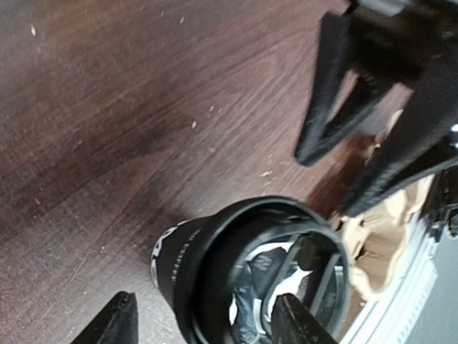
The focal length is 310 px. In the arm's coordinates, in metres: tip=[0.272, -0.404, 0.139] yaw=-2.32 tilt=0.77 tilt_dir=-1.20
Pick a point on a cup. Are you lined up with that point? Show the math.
Cup: at (222, 272)
Where the gripper would land if lowered vertically: (189, 298)
Gap right in the picture ≈ 0.010 m
Gap up in the picture ≈ 0.011 m
Picture right, in the arm's axes = (cos(yaw), sin(yaw)) = (cos(-2.32), sin(-2.32)) = (-0.681, -0.732)
Picture up, in the arm's axes = (-sin(yaw), cos(yaw)) = (0.732, -0.681)
Move = gap right × picture right + gap up × picture up = 0.010 × (-0.681, -0.732) + 0.011 × (0.732, -0.681) = (0.001, -0.015) m
Goal = tip + move = (0.272, -0.404) + (0.001, -0.015) = (0.273, -0.419) m
Distance to move = √(0.001² + (-0.015)²) = 0.015 m
Lined up (within 0.02 m)? 0.015 < 0.02, so yes
